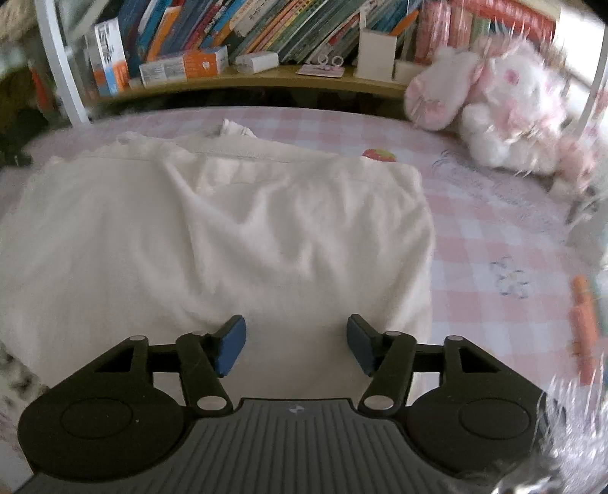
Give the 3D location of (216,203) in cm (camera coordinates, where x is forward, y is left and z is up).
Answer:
(21.4, 6.0, 3.9)

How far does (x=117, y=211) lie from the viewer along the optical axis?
0.227 m

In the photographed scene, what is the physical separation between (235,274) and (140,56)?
0.496m

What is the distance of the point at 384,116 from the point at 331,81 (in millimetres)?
95

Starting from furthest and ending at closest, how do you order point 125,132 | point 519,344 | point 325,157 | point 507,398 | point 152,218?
1. point 125,132
2. point 325,157
3. point 152,218
4. point 519,344
5. point 507,398

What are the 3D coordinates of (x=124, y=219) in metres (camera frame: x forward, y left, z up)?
(0.221, 0.152, 0.031)

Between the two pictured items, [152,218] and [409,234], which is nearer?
[409,234]

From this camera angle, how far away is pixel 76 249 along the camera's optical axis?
20.8cm

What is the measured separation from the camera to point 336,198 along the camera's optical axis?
0.678ft

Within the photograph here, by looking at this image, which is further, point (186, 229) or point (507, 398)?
point (186, 229)

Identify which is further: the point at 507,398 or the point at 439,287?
the point at 439,287

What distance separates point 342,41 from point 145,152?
0.328 meters

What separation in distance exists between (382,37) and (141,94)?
0.398 metres

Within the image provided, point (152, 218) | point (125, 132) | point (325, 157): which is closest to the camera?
point (152, 218)

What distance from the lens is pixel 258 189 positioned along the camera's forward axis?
0.218 metres

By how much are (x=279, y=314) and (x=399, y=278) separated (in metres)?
0.074

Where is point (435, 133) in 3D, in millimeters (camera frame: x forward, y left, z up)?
(325, -190, 162)

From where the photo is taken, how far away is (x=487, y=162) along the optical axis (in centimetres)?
26.3

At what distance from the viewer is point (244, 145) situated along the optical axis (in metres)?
0.252

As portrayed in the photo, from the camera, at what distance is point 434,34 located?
0.288 metres

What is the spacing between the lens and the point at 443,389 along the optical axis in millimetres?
56

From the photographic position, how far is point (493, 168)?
286 millimetres

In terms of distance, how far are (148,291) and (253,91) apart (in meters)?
0.464
